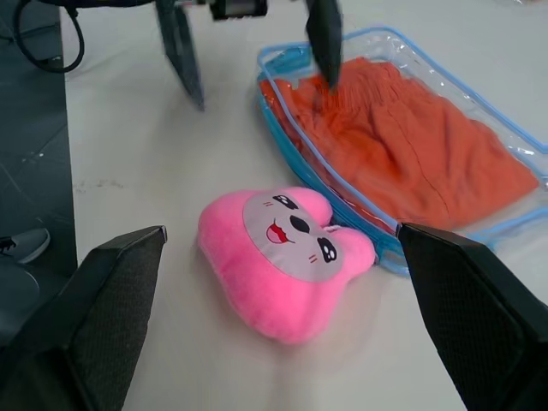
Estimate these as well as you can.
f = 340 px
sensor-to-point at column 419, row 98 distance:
294 mm
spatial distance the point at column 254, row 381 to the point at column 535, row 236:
210 mm
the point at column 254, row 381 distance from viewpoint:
172 mm
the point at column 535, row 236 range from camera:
227 mm
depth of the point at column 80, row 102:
321 mm
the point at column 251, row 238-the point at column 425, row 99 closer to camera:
the point at column 251, row 238
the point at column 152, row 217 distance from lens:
239 mm
